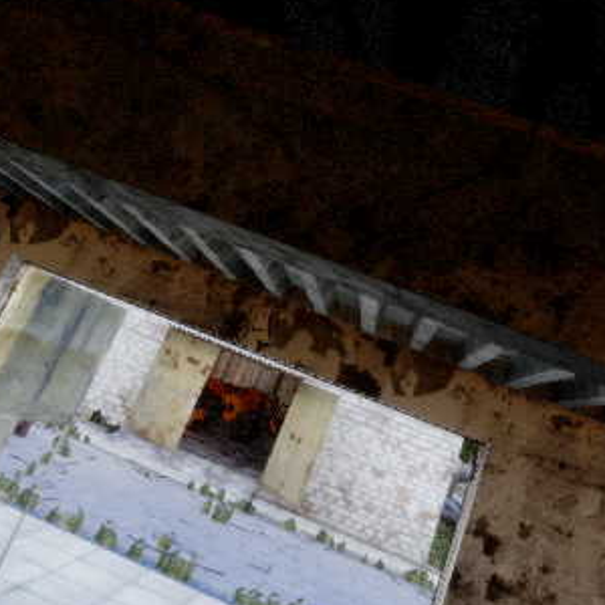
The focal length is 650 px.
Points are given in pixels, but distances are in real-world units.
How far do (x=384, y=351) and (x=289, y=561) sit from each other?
12.1m

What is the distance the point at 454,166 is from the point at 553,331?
423mm

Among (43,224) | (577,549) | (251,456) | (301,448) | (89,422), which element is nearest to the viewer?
(577,549)

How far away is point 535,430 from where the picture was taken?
263 inches

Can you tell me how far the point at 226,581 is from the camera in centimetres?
1405

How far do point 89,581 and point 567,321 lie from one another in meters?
11.5

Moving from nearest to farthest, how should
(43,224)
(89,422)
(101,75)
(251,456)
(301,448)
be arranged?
(101,75) → (43,224) → (301,448) → (89,422) → (251,456)

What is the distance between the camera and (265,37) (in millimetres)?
1383

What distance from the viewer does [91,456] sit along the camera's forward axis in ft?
67.0

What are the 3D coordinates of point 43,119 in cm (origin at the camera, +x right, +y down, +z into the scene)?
(-62, -45, 158)

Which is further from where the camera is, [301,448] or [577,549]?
[301,448]

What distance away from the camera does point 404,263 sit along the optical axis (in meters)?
1.45

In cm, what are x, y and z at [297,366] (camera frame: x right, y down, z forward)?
(-2, 62, 704)

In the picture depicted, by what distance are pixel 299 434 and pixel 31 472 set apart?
10596 mm

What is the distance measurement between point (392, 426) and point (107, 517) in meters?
12.5

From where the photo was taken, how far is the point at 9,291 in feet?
25.6

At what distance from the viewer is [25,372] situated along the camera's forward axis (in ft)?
28.5

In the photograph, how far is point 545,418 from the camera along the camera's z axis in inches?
264

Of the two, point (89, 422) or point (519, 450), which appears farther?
point (89, 422)

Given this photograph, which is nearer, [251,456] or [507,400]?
[507,400]

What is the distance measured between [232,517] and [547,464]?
14.8 metres

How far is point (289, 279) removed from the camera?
671 centimetres

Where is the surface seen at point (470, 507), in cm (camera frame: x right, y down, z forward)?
(170, 197, 666)
